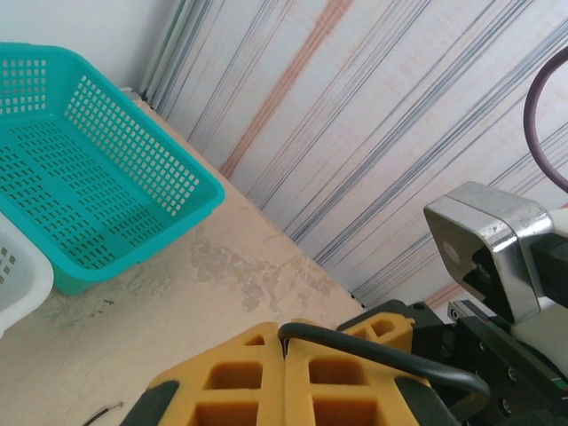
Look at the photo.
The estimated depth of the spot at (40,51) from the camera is 49.5 centimetres.
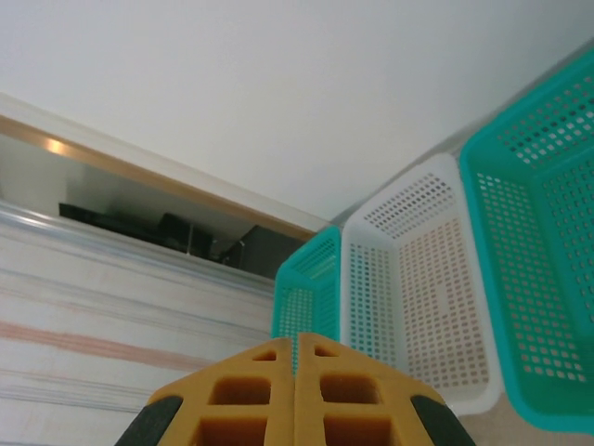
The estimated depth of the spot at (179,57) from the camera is 53.1 centimetres.
